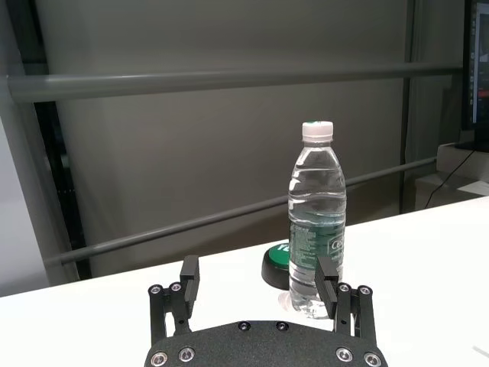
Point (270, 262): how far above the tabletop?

1.2 in

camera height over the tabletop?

9.9 in

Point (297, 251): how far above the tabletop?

3.3 in

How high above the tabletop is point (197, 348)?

6.8 in

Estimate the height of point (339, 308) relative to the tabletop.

6.2 in

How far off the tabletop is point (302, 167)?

7.1 in

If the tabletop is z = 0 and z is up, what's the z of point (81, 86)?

11.8 in

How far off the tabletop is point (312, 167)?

7.1 in

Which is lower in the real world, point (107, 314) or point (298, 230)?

point (107, 314)

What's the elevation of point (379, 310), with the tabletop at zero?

0.0 in

